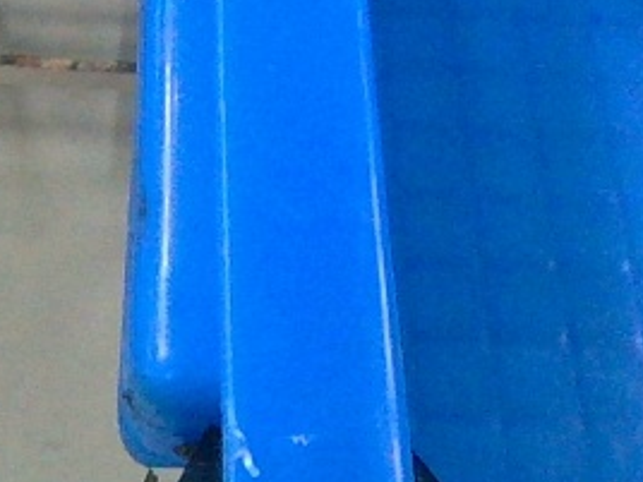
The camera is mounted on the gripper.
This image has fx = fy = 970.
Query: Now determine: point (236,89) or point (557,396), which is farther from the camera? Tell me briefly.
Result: Of the two, point (236,89) and point (557,396), the farther is point (557,396).
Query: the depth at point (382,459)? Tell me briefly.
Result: The estimated depth of point (382,459) from the camera is 3.0 inches.
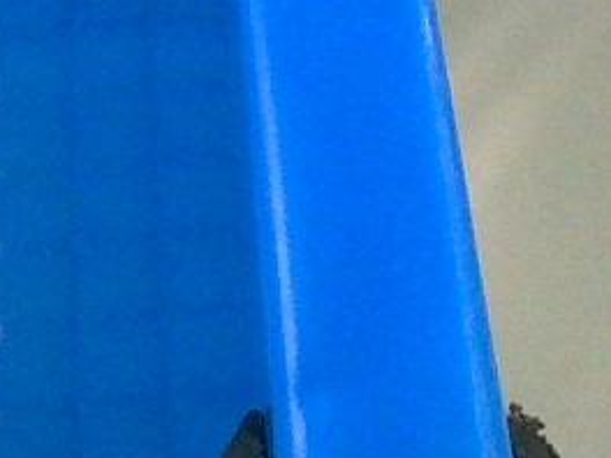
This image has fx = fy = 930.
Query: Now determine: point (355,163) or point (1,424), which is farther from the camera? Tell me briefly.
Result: Of the two, point (355,163) and point (1,424), the farther is point (1,424).
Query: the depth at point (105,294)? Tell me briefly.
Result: The estimated depth of point (105,294) from the camera is 9.0 inches.
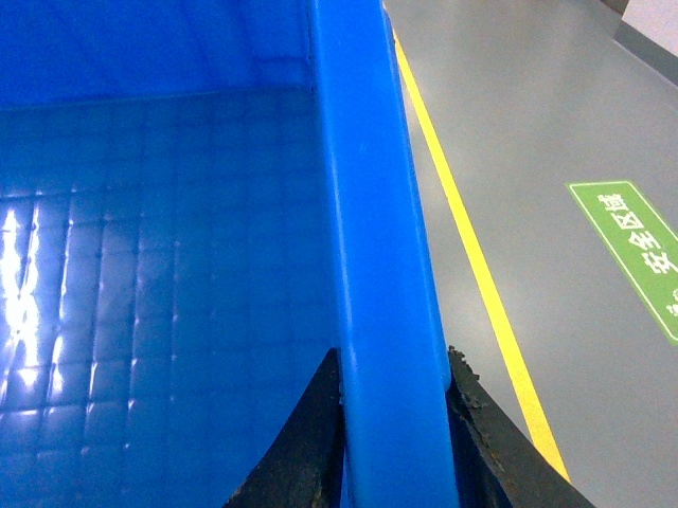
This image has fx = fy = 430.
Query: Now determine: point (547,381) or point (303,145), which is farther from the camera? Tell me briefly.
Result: Of the two, point (547,381) and point (303,145), the farther is point (547,381).
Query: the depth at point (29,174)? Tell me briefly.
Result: The estimated depth of point (29,174) from the camera is 10.3 inches.
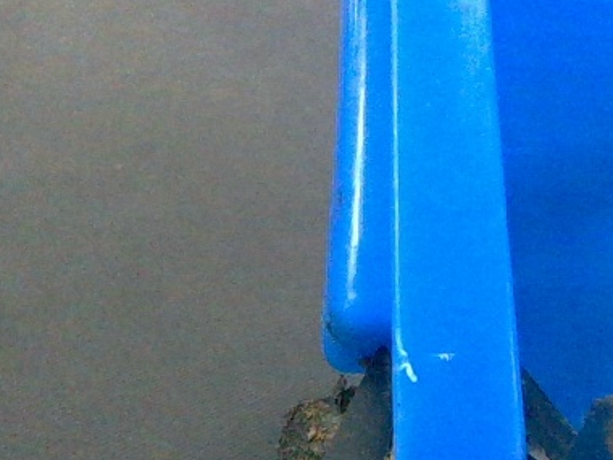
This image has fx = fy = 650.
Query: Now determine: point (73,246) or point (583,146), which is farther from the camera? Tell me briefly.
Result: Of the two, point (73,246) and point (583,146), the farther is point (73,246).
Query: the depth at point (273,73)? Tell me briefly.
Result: The estimated depth of point (273,73) from the camera is 24.8 inches.
